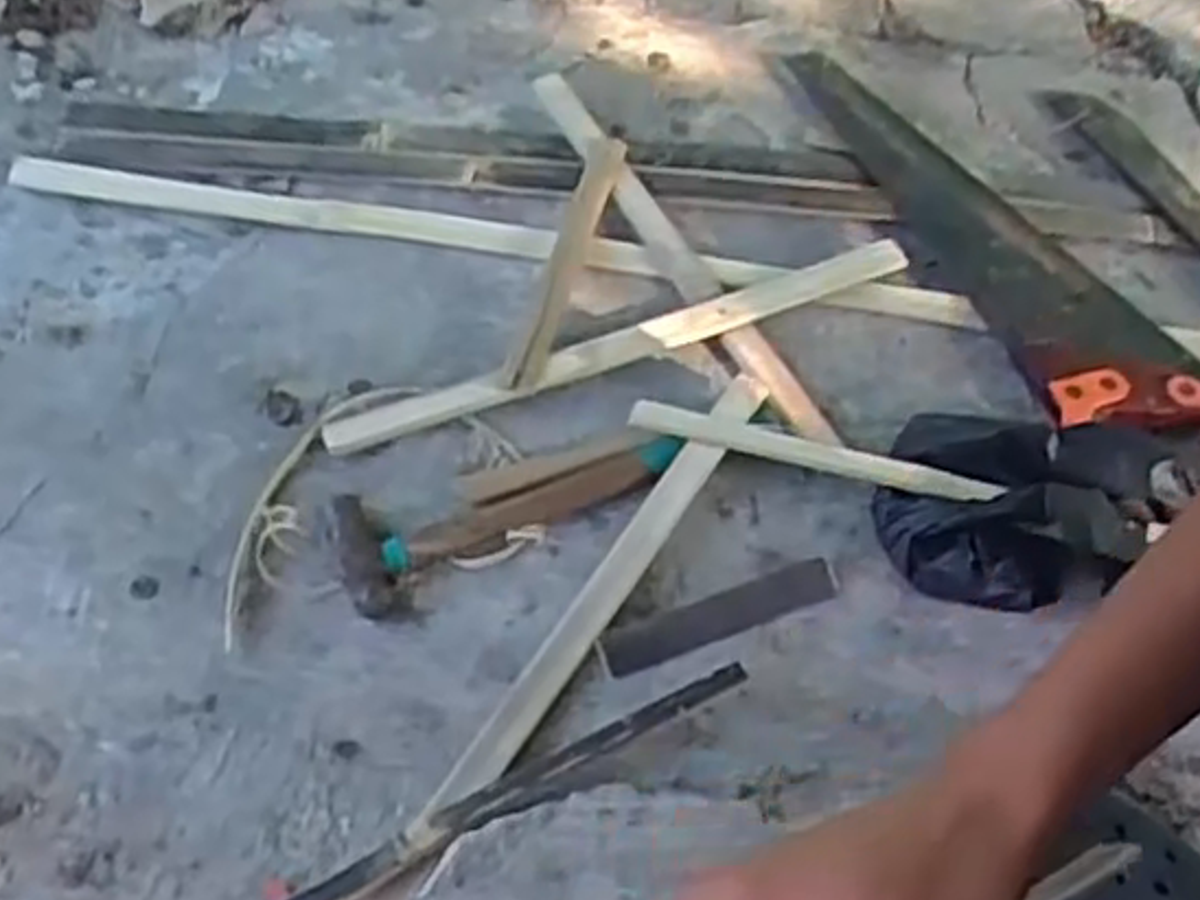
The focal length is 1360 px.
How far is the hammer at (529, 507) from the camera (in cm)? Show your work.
Opposite edges: (331, 507), (683, 443)
Actual span across the view ≈ 21.5 cm
Apparent span = sqrt((683 - 331)^2 + (507 - 443)^2) = 358 px
Distance from the camera = focal length * actual span / apparent span = 1360 * 21.5 / 358 = 81.7 cm
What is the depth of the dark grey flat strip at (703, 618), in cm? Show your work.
Opposite edges: (601, 659), (834, 573)
Actual span across the view ≈ 14.3 cm
Apparent span = sqrt((834 - 601)^2 + (659 - 573)^2) = 248 px
Distance from the camera = focal length * actual span / apparent span = 1360 * 14.3 / 248 = 78.4 cm
